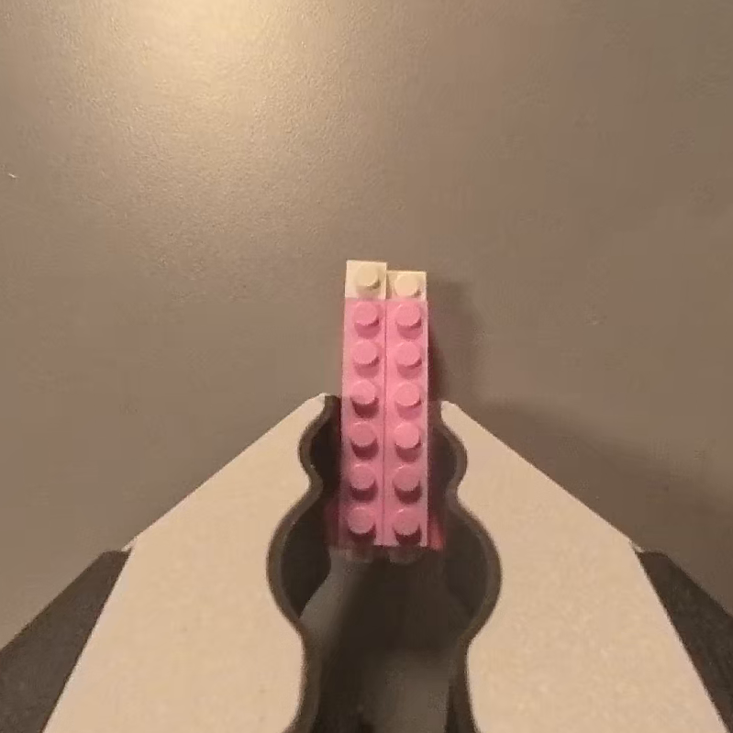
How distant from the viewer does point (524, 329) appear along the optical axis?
0.534ft

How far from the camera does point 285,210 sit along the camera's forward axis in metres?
0.174

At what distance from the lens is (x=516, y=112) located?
0.184 meters

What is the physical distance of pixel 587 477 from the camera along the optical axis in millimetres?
150

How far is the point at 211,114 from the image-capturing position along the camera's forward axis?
183 millimetres

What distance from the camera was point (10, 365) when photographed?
15.9cm
